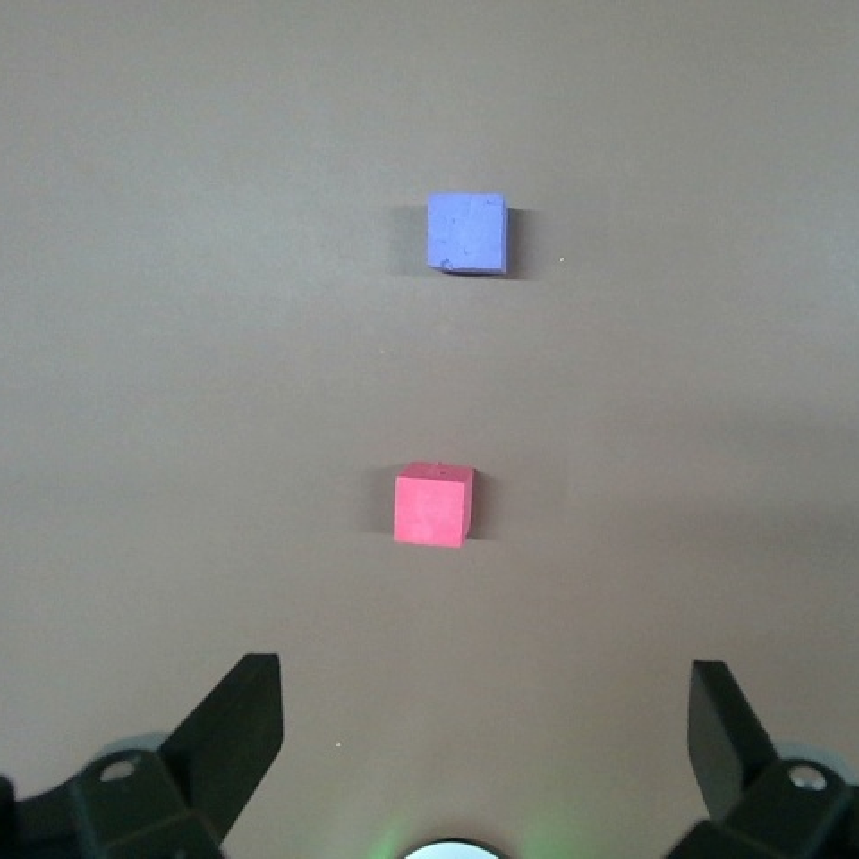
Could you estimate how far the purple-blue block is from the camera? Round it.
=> About 22 inches from the camera.
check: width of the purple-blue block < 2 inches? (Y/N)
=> N
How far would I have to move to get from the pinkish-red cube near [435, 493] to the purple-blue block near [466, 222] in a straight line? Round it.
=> Approximately 9 inches.
